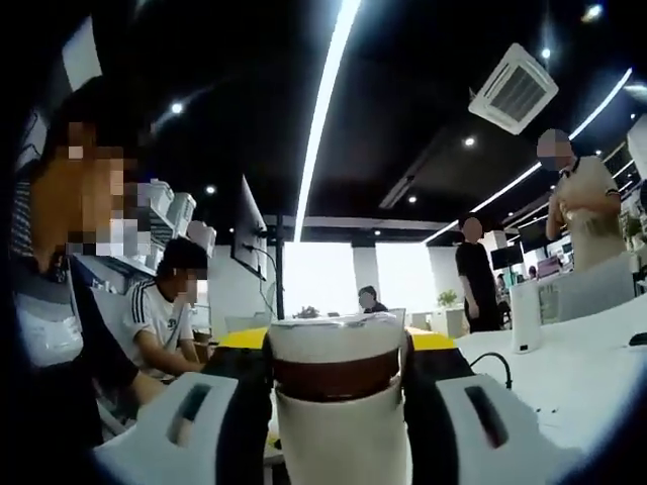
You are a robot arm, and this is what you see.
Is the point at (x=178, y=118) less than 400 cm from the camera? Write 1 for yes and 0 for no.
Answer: 1
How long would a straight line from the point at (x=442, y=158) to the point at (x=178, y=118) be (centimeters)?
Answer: 356.5
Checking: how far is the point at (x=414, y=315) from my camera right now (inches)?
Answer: 155.2
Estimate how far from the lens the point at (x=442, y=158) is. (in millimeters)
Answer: 2718
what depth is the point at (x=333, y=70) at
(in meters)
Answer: 1.270
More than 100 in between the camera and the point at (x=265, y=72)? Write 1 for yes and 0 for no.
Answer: 0
